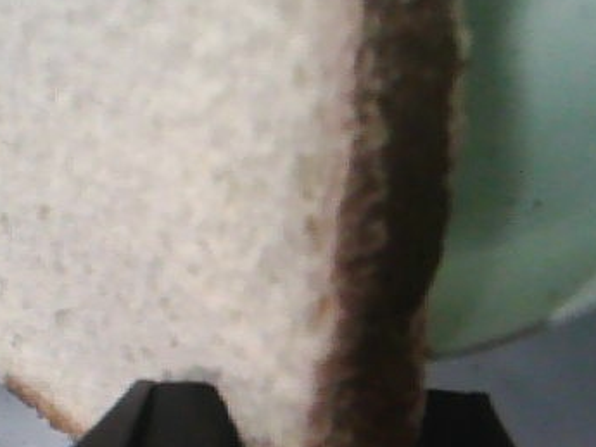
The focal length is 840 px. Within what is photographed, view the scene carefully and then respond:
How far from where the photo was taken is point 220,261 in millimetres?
102

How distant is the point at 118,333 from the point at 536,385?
64 mm

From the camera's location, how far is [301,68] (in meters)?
0.083

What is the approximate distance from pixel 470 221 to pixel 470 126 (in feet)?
0.044

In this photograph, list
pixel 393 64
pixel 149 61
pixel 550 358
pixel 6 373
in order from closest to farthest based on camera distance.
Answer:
1. pixel 393 64
2. pixel 149 61
3. pixel 550 358
4. pixel 6 373

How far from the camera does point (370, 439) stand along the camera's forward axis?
0.303 ft

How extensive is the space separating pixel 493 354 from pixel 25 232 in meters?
0.078

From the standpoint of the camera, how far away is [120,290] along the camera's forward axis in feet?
0.404

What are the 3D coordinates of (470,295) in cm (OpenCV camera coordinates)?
(2.5, 1.1, 12.2)

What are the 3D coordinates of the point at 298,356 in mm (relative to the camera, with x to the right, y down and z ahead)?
(0, 15, 92)

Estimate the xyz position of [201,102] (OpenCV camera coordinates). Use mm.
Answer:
(-11, -14, 97)

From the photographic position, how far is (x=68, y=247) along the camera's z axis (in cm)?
13.1

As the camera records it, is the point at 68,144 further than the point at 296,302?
Yes

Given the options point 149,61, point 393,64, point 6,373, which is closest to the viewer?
point 393,64

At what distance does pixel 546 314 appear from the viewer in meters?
0.118

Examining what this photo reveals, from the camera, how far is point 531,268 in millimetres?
115

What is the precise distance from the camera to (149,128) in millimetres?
106

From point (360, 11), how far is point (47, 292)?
0.086 meters

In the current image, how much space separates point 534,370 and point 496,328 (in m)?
0.011

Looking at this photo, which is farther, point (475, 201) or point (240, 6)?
point (475, 201)

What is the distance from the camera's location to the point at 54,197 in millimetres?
129

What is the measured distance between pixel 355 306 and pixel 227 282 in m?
0.021
